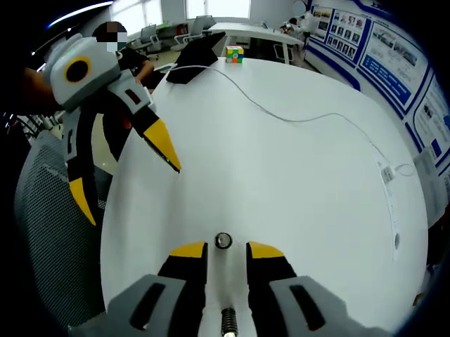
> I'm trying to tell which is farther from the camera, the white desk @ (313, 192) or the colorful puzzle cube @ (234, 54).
the colorful puzzle cube
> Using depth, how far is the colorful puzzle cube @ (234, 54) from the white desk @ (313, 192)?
around 48 cm
